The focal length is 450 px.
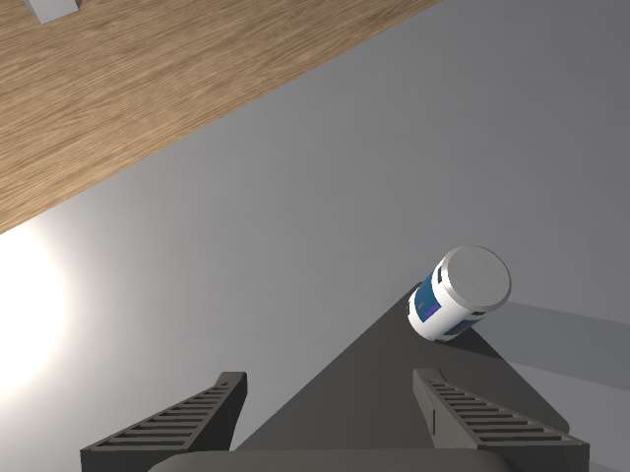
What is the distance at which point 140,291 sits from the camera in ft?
1.640

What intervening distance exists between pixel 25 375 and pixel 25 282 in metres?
0.101

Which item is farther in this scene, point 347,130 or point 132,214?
point 347,130

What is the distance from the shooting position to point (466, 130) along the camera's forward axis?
2.132 feet

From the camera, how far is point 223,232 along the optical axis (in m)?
0.541

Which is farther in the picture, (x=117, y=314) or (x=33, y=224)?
(x=33, y=224)

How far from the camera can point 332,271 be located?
0.532 m

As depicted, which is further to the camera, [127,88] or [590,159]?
[127,88]

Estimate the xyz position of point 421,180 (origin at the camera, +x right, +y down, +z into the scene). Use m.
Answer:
(0.143, -0.074, 0.603)

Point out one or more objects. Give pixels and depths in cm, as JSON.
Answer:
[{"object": "can", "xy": [459, 293], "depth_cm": 40.1}]

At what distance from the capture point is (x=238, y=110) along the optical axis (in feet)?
2.055

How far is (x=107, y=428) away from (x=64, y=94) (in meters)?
1.727

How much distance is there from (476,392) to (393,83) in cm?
44.7

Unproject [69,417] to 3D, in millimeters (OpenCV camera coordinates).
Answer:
(-238, 176, 438)

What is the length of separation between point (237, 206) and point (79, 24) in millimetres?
1898

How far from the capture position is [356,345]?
0.495 m

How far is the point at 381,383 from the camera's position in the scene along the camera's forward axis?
47.9 centimetres

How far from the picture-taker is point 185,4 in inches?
81.75
